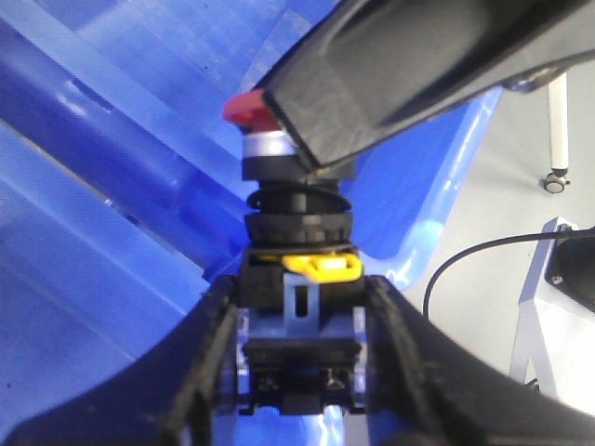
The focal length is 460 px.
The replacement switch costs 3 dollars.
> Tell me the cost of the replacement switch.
The replacement switch costs 3 dollars.
> Next: the red button at x=247, y=107 or the point at x=1, y=152, which is closer to the camera?
The red button at x=247, y=107.
> Judging by depth only, is the point at x=574, y=238 nearer to the viewer than the point at x=146, y=277? Return a boolean.
False
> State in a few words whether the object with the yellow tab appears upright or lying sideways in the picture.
Upright, red end at the top.
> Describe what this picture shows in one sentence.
A dark gripper is by a push-button switch with a red top and a yellow tab, above bright blue surfaces, with a pale floor and white equipment to the right.
> Depth of the point at x=242, y=69 from the viewer?
Approx. 45.9 centimeters.
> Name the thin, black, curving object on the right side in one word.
Cable
> Estimate how far from the lens the point at x=463, y=65 is.
Approx. 10.1 centimeters.
